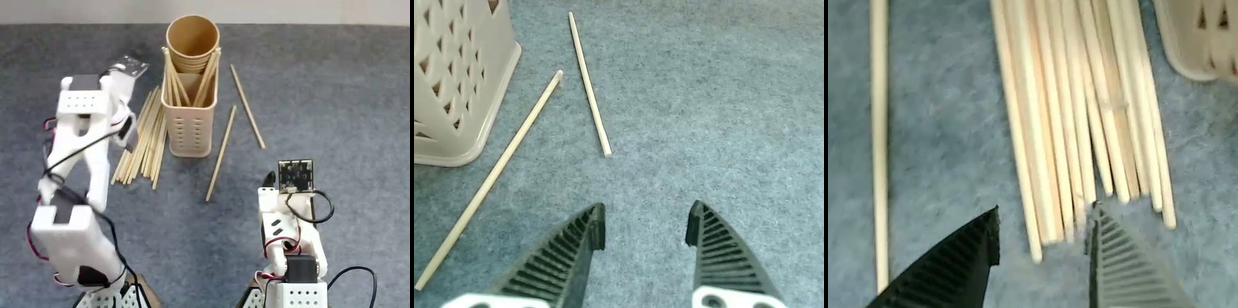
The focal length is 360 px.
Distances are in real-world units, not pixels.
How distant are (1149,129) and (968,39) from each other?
0.089 m

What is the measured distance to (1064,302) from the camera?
0.654 ft

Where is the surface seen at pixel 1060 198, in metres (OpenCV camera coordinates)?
(0.014, 0.022, 0.179)

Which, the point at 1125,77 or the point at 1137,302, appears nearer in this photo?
the point at 1137,302

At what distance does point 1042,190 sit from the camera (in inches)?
6.84

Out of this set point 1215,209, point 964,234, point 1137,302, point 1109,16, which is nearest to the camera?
point 1137,302

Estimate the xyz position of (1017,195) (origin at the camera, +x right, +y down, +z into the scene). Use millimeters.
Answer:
(-8, 21, 179)

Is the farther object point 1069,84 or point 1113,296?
point 1069,84

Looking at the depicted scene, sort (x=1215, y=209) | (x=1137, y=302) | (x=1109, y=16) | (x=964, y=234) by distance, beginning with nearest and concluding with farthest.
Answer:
1. (x=1137, y=302)
2. (x=964, y=234)
3. (x=1109, y=16)
4. (x=1215, y=209)

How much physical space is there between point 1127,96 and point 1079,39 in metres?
0.032

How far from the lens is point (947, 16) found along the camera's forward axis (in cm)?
15.4

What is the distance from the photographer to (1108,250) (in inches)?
4.06

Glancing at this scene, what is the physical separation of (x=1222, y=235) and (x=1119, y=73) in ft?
0.330

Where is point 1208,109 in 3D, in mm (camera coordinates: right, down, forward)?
(78, -20, 164)

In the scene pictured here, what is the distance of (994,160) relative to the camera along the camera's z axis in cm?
17.4

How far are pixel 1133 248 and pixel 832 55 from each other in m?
0.151

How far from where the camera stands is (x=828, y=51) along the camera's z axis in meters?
0.160

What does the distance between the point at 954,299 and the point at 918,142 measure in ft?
0.330

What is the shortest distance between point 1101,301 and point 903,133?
12.6 cm

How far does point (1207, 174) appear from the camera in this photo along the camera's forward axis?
0.174 metres

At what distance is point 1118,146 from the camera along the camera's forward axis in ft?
0.546

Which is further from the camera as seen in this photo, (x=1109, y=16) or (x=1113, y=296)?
(x=1109, y=16)

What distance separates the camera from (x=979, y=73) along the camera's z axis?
161mm
